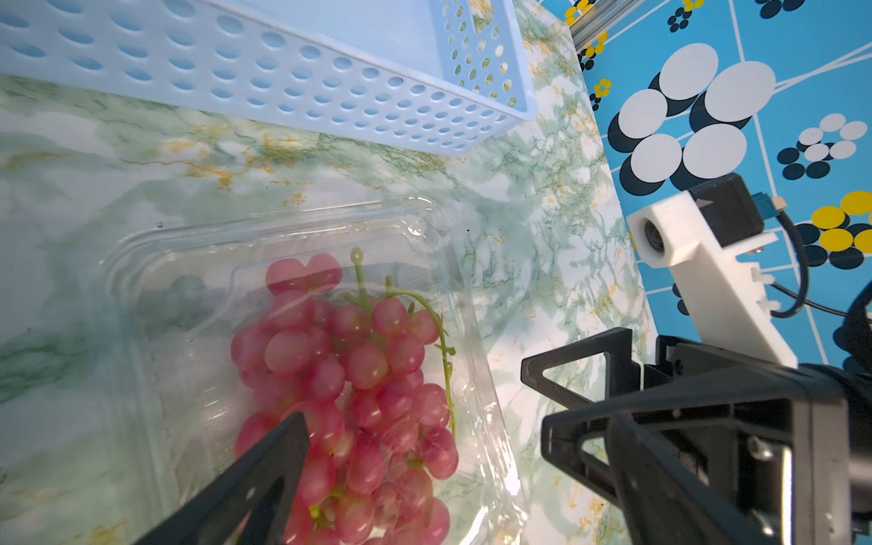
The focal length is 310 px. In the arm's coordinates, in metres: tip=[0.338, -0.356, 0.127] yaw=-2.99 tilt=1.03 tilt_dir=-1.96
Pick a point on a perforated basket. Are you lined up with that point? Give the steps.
Perforated basket: pixel (410, 74)
Where the gripper would land if lowered vertically: (324, 406)
Gap right in the image: about -0.007 m, after correcting for the viewing angle (in raw pixels, the point is right of the landing spot)
Gap up in the image: about 0.154 m
Image right, in the arm's axes = (cos(yaw), sin(yaw)) = (cos(-2.99), sin(-2.99)) = (-0.989, -0.151)
Image up, in the arm's axes = (-sin(yaw), cos(yaw)) = (0.151, -0.989)
Move = gap right * image right + gap up * image up = -0.007 * (-0.989, -0.151) + 0.154 * (0.151, -0.989) = (0.030, -0.151) m
Goal = tip + move = (0.338, -0.356) + (0.030, -0.151) = (0.368, -0.507) m
Length of the move = sqrt(0.030^2 + (-0.151)^2) = 0.154 m
Lined up (within 0.02 m)? 0.154 >= 0.02, so no
